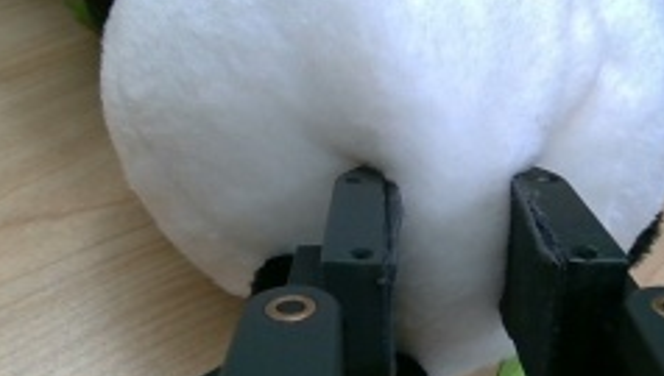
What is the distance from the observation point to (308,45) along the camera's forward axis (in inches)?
3.69

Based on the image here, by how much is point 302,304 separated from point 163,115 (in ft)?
0.16

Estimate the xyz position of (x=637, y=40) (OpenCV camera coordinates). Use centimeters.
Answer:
(5.5, -2.7, 10.6)

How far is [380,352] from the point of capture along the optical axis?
3.12 inches

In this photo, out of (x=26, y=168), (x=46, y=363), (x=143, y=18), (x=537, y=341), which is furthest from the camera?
(x=26, y=168)

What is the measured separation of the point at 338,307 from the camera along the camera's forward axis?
0.07 m

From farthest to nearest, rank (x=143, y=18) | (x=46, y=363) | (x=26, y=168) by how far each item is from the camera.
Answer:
1. (x=26, y=168)
2. (x=46, y=363)
3. (x=143, y=18)

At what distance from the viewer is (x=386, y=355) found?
80 millimetres

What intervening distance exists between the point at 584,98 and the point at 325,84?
0.152ft

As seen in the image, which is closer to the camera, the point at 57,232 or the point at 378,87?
the point at 378,87

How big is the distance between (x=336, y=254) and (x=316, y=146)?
0.092ft

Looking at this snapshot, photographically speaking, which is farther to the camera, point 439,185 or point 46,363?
point 46,363

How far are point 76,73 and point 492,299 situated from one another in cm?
14.9

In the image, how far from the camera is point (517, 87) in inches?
3.76

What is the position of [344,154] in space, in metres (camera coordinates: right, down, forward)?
(0.002, -0.005, 0.100)

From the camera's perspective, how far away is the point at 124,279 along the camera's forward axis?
0.16m

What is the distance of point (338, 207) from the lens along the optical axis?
0.291 feet

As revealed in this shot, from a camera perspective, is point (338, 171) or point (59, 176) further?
point (59, 176)

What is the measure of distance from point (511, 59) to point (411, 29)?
0.058ft

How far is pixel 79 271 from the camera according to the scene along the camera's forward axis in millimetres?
160

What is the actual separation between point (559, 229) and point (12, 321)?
0.13 m

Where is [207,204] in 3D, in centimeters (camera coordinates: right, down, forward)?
(-2.2, 0.3, 11.3)

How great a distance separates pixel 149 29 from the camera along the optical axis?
10.2 centimetres
